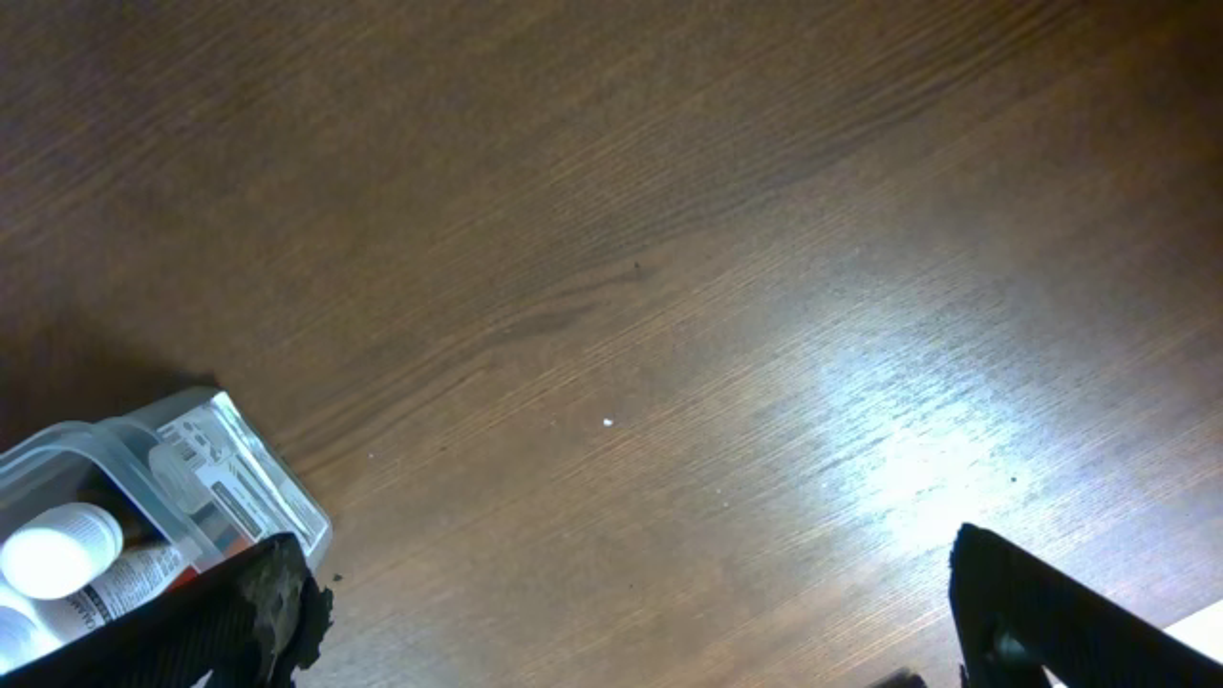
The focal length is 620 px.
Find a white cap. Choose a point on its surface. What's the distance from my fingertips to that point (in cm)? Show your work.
Where the fingertips would meet: pixel (604, 569), depth ≈ 9.5 cm
White cap: pixel (65, 545), depth ≈ 22.1 cm
Ahead = object depth - fingertip depth = 22.1 - 9.5 = 12.6 cm
Right of the fingertips ≈ -19.4 cm
Down from the fingertips ≈ 3.9 cm
Straight-line distance = sqrt(ahead^2 + right^2 + down^2) = sqrt(12.6^2 + (-19.4)^2 + 3.9^2) = 23.5 cm
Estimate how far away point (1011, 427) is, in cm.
36.2
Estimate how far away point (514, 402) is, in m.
0.34
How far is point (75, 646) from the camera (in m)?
0.06
